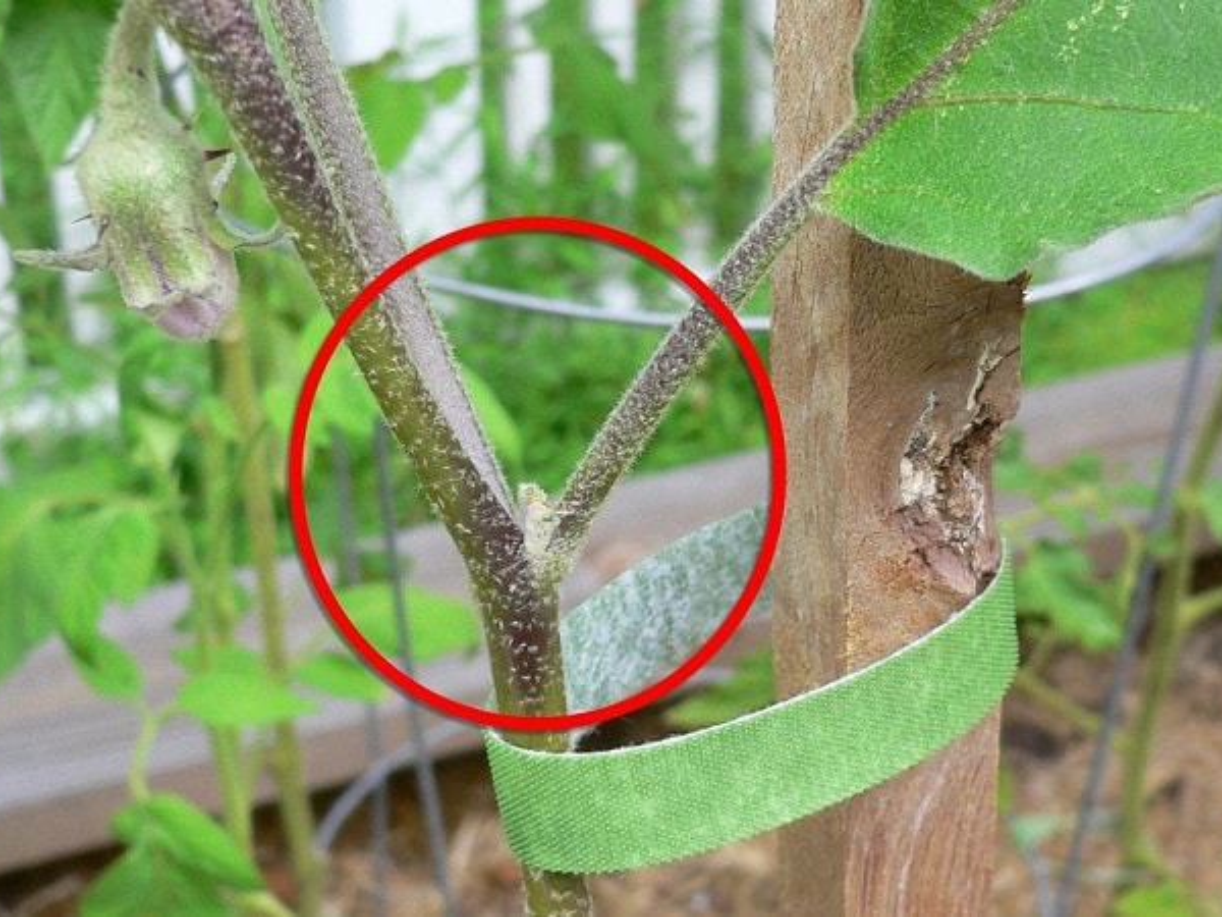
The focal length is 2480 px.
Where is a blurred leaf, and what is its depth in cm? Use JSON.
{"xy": [5, 589], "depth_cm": 51.1}
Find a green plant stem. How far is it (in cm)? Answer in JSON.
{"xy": [1188, 498], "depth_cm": 63.5}
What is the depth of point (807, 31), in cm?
34.0
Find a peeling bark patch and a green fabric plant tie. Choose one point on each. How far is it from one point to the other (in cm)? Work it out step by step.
Peeling bark patch: at (952, 479), depth ≈ 35.9 cm
Green fabric plant tie: at (750, 744), depth ≈ 33.9 cm
Offset across the image ≈ 4.7 cm
Depth offset = 35.9 - 33.9 = 2.0 cm
Total distance = √(offset across the image² + depth offset²) = √(4.7² + 2.0²) = 5.1 cm
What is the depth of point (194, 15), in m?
0.287
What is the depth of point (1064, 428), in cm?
86.0
